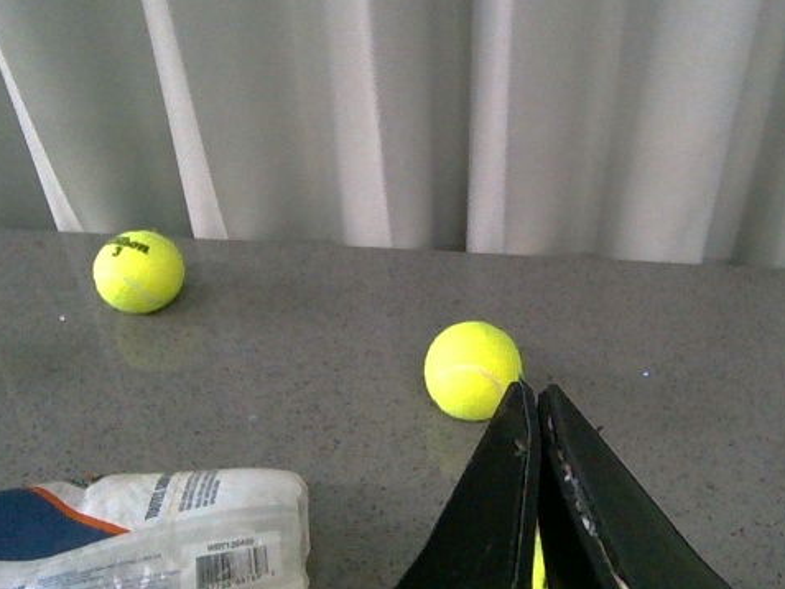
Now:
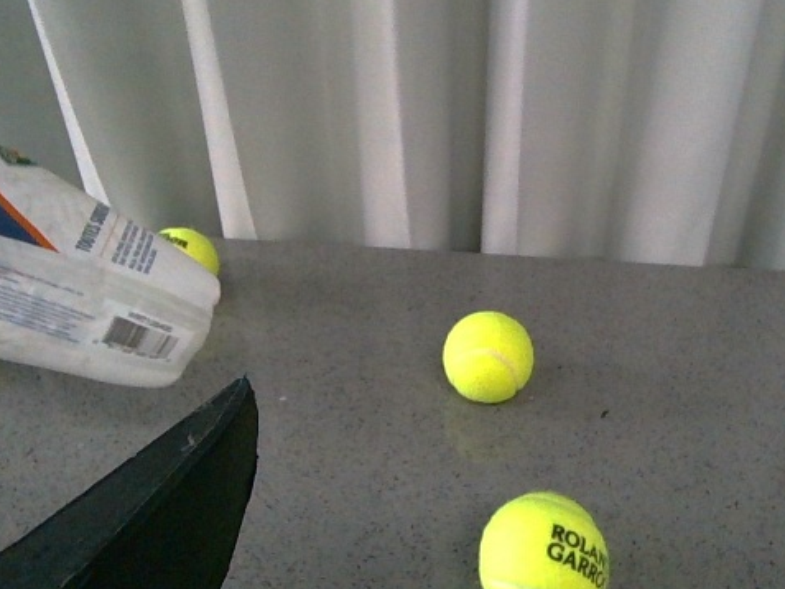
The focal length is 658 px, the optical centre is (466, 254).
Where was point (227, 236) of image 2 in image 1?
[197, 236]
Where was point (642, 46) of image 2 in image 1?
[636, 32]
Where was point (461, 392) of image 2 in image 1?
[444, 409]
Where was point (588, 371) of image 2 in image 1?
[580, 381]
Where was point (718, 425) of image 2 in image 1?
[719, 440]
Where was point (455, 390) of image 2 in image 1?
[437, 407]
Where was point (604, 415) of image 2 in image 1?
[599, 431]
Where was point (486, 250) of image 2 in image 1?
[471, 249]
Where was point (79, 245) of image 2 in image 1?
moved
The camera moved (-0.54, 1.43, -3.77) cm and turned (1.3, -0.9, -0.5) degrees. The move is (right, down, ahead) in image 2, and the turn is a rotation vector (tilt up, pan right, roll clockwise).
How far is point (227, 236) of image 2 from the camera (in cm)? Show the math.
Match in image 1: (197, 236)
Lens distortion: small
With the camera's turn undone = (197, 236) rotated by (-1.3, 0.9, 0.5) degrees = (209, 249)
Disparity in x = 209 - 227 = -18 px
Pixels from centre = 209 - 466 = -257 px
Depth = (focal length × move right - pixels from centre × move ahead) / disparity = (658 × (-0.54) - (-257) × (-3.77)) / (-18) = (-355.32 - 968.89) / (-18) = -1324.21 / (-18) = 73.6 cm
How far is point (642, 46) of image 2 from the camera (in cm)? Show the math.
Match in image 1: (636, 32)
Lens distortion: small
With the camera's turn undone = (636, 32) rotated by (-1.3, 0.9, 0.5) degrees = (648, 49)
Disparity in x = 648 - 642 = 6 px, too small to triangulate
Depth ≈ 59.8 cm
